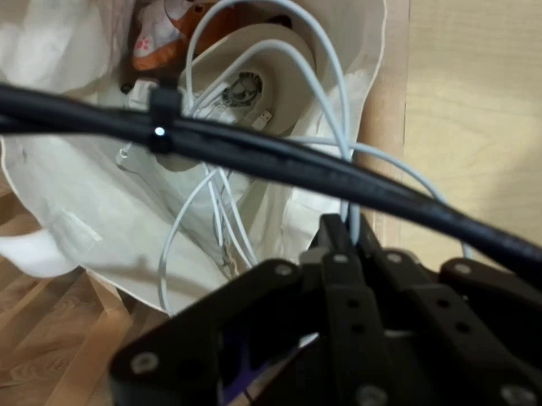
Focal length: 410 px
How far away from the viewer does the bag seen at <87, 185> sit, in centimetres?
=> 30
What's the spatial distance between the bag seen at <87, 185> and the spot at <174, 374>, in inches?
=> 10
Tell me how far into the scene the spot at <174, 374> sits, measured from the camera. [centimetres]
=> 8
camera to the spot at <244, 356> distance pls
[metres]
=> 0.11
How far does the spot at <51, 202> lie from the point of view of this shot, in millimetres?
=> 266
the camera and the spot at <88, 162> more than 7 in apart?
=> Yep
